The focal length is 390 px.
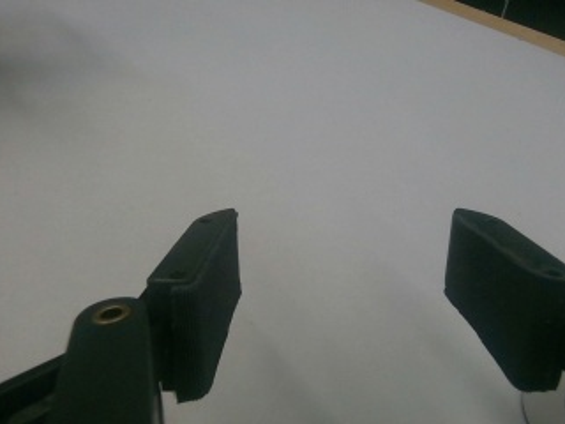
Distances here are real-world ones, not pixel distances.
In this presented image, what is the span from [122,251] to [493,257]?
166mm

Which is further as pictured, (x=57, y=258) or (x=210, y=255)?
(x=57, y=258)

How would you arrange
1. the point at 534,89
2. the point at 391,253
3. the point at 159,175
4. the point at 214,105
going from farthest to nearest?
the point at 534,89 → the point at 214,105 → the point at 159,175 → the point at 391,253

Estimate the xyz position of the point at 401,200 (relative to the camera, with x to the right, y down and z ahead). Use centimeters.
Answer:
(6.8, -0.7, 21.5)

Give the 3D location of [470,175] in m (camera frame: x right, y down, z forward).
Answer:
(0.116, -0.022, 0.230)

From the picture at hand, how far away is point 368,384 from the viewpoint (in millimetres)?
147

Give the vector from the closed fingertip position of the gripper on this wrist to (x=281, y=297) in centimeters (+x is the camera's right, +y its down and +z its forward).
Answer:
(-1.5, 3.2, 6.1)

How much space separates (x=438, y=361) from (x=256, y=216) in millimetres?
111

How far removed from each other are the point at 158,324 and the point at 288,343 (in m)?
0.098

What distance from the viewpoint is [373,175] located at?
230mm

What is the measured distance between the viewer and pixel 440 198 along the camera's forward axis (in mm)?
216

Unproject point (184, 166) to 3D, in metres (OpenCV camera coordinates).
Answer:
(-0.059, -0.027, 0.235)

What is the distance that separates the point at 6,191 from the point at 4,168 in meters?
0.023

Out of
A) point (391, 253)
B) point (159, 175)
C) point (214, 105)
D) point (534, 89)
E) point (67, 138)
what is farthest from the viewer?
point (534, 89)

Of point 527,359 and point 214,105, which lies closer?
point 527,359

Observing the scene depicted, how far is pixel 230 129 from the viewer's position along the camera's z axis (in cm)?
26.1

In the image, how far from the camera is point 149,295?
70mm

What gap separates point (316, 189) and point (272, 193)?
26mm

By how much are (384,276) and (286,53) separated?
0.786 ft

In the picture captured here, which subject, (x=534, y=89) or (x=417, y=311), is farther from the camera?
(x=534, y=89)

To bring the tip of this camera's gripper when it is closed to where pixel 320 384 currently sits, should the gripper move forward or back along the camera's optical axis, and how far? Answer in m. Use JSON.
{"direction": "forward", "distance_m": 0.035}

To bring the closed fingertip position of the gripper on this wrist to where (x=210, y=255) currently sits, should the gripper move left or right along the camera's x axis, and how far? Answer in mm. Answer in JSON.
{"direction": "left", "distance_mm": 29}

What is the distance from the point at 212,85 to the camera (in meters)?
0.301

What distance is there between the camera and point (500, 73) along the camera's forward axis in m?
0.321

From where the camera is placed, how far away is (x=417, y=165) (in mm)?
237

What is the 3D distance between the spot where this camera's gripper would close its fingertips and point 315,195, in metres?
0.108

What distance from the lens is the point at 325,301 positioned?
0.172 m
